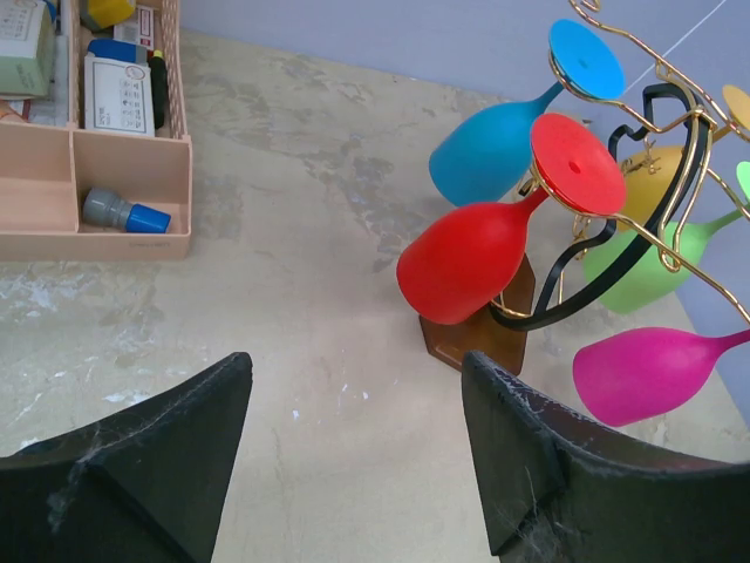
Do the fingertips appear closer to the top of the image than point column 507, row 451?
yes

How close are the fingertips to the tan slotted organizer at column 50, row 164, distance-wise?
roughly 347 mm

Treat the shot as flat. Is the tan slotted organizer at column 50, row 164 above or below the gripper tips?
above

